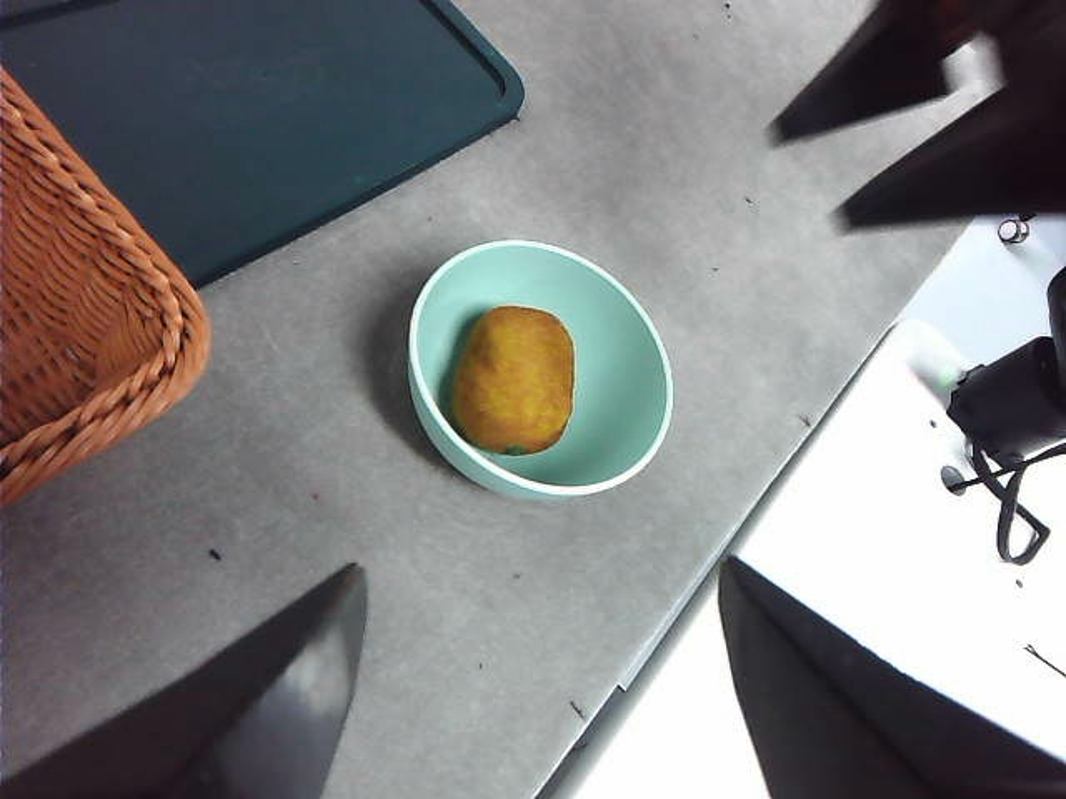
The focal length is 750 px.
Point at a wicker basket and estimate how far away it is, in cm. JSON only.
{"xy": [105, 332], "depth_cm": 27.8}
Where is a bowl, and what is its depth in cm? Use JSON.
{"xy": [623, 387], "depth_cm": 36.1}
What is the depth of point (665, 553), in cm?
36.7
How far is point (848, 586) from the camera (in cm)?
39.7
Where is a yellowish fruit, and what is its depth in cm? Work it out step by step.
Location: (512, 392)
Edge pixels: (513, 307), (513, 453)
Size in pixels = 453 − 307 = 146 px
Physical size ≈ 6.7 cm
Distance from the camera = focal length × physical size / size in pixels = 750 × 6.7 / 146 = 34.4 cm
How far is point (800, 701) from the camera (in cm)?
9.0
